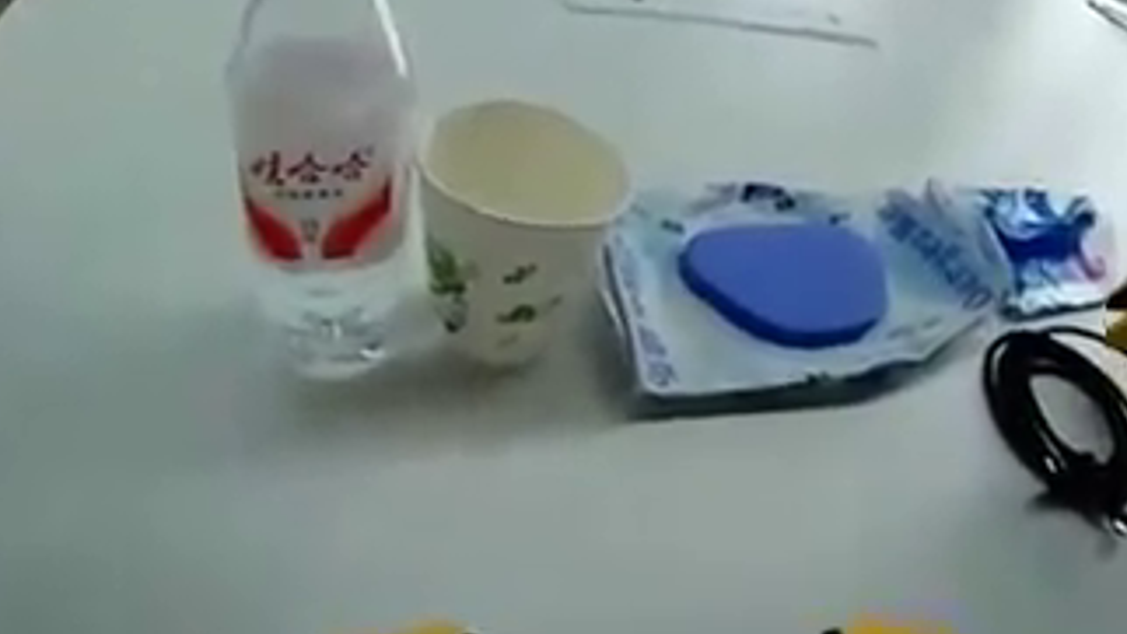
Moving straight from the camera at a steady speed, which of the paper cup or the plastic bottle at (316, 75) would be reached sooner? The plastic bottle
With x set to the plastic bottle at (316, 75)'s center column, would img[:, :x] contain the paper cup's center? No
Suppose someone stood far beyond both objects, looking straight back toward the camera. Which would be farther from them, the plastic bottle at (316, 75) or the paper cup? The plastic bottle
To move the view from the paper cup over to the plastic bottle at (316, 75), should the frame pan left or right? Left
